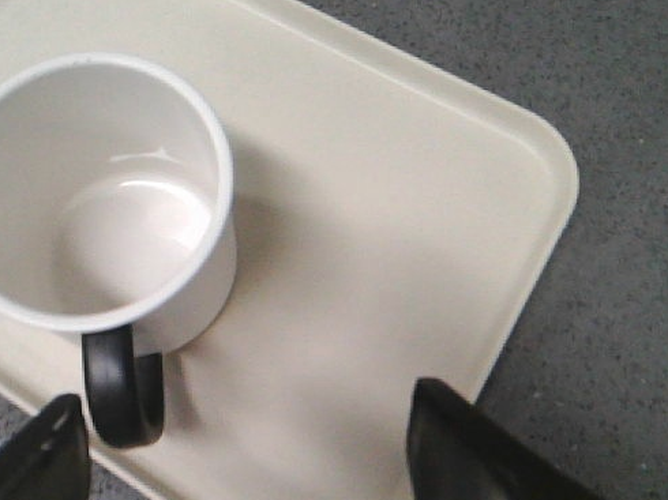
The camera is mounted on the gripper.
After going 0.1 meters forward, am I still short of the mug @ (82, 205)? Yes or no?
yes
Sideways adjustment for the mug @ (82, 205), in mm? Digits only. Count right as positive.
-77
